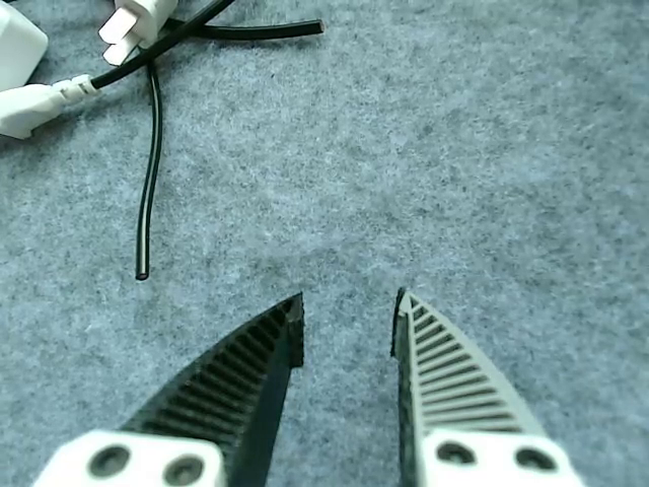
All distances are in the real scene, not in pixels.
<question>Based on this photo, what's the distance between pixel (420,150) and pixel (565,172)? Use a full sentence.</question>
<answer>The real-world distance between pixel (420,150) and pixel (565,172) is approximately 4.4 centimeters.</answer>
<question>What's the depth of pixel (565,172) in this frame? Tell me briefly.</question>
<answer>Pixel (565,172) is at a depth of 13.9 centimeters.</answer>
<question>what depth is pixel (85,157) at
Tell me briefly.</question>
<answer>Pixel (85,157) appears at a camera distance of 16.2 centimeters.</answer>
<question>Which is closest to the camera between pixel (420,150) and pixel (534,445)? Use a full sentence.</question>
<answer>In the depth comparison of pixel (420,150) and pixel (534,445), the closer one is pixel (534,445).</answer>
<question>distance from pixel (85,157) to pixel (376,83)? Tell me briefly.</question>
<answer>The distance of pixel (85,157) from pixel (376,83) is about 10.4 centimeters.</answer>
<question>Estimate the camera's range to pixel (15,320). Use a full sentence.</question>
<answer>Seen from the camera, pixel (15,320) lies at a depth of 15.4 centimeters.</answer>
<question>Give the depth of pixel (312,277) relative to the camera. Tell me briefly.</question>
<answer>From the lens, pixel (312,277) is about 14.4 centimeters away.</answer>
<question>Would you say pixel (376,83) lies more than 10 centimeters from where the camera is?</question>
<answer>Yes.</answer>
